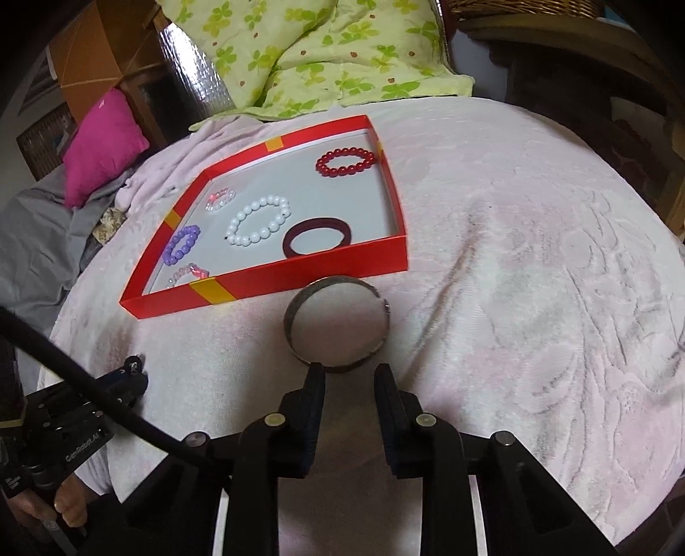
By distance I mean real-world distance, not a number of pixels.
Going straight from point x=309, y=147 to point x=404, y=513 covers 15 inches.
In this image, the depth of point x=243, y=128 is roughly 19 inches.
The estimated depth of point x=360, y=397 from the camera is 5 inches.
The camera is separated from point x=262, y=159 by 13 inches.
